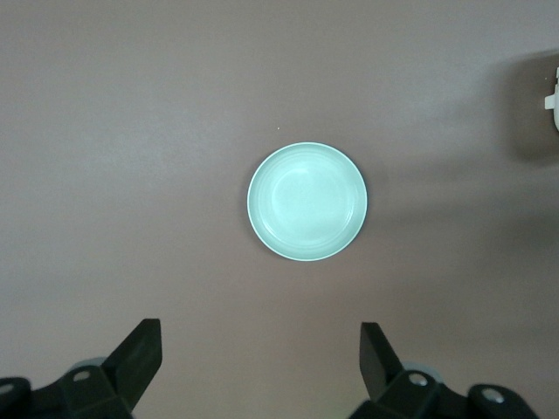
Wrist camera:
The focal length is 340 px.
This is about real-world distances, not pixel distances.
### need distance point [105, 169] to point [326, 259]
39.1cm

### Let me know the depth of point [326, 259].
56.2cm

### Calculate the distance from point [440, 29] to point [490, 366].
55.5cm

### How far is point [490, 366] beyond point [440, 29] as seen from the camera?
7.7cm

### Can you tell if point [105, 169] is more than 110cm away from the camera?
nope

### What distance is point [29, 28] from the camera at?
52.3cm

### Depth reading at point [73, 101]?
53.7cm

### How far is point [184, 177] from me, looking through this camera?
54.9cm

